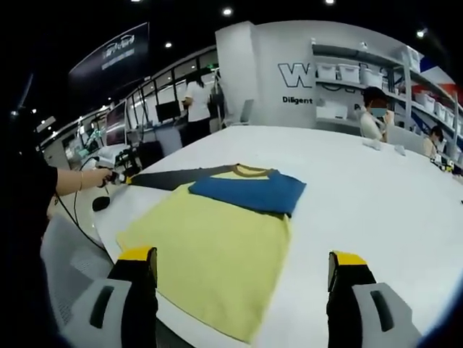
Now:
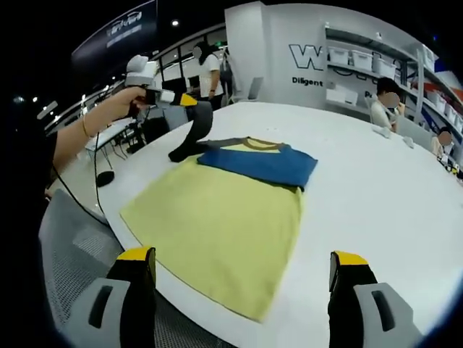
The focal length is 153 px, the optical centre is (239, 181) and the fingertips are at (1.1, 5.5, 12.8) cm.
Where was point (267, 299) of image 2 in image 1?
[256, 321]
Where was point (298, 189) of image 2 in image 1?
[285, 216]
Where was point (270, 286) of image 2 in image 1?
[259, 310]
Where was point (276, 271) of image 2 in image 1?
[264, 296]
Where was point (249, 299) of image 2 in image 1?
[239, 321]
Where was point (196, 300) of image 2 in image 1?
[189, 323]
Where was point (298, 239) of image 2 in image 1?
[286, 264]
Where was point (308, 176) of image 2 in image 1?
[296, 202]
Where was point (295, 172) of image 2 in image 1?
[283, 199]
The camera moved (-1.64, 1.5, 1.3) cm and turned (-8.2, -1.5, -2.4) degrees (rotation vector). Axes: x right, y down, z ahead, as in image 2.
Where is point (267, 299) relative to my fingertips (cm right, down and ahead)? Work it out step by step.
Same point in image 1: (256, 321)
Lens distortion: too large to triangulate
Depth: about 14.9 cm
Right of the camera: about 3.4 cm
Down from the camera: about 14.8 cm
From the fingertips = (right, down, depth) - fingertips = (3.4, 14.8, 14.9) - (1.1, 5.5, 12.8) = (2.3, 9.3, 2.1) cm
If I closed now, would that point be between the fingertips? no
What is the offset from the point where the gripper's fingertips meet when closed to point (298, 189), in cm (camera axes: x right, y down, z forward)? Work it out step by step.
Same point in image 1: (285, 216)
Lens distortion: small
Without the rotation = (285, 216) rotated by (8.2, 1.5, 2.4) degrees = (287, 196)
Disparity in x = 287 - 298 = -11 px
Pixels from centre = 287 - 239 = 48 px
Depth = (focal length * move right - pixels from centre * move ahead) / disparity = (153 * (-1.64) - 48 * 1.3) / (-11) = (-250.92 - 62.4) / (-11) = -313.32 / (-11) = 28.5 cm
Right of the camera: about 11.5 cm
Down from the camera: about 1.5 cm
From the fingertips = (right, down, depth) - fingertips = (11.5, 1.5, 28.5) - (1.1, 5.5, 12.8) = (10.4, -4.0, 15.7) cm
If I closed now, would that point be between the fingertips? no
